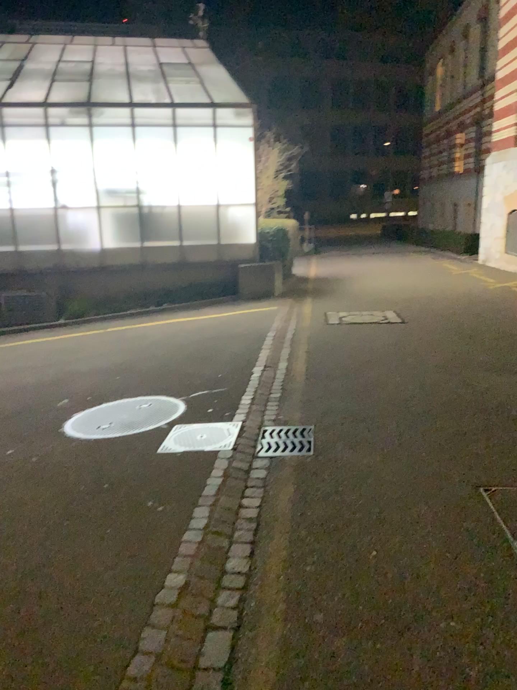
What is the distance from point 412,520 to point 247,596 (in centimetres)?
96

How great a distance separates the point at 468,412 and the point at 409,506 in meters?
1.62

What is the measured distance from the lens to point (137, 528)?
285 cm

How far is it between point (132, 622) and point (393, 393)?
10.3ft

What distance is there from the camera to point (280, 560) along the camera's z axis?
2562 millimetres

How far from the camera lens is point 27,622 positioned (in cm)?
221

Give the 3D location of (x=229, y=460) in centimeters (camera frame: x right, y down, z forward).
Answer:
(-18, 78, 364)

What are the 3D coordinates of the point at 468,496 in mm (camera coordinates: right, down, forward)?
(1119, 839, 3045)

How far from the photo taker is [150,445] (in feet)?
13.1

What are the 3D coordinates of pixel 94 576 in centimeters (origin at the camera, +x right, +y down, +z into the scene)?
(-70, 103, 247)

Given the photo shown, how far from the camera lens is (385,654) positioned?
1.99 metres

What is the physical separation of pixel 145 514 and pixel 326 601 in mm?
1110

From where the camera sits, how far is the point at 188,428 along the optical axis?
424 centimetres

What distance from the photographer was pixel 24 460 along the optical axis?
389cm

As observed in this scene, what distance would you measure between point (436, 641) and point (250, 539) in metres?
0.99

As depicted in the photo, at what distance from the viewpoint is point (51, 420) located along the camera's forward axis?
4742 mm

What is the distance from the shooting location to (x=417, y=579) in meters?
2.39
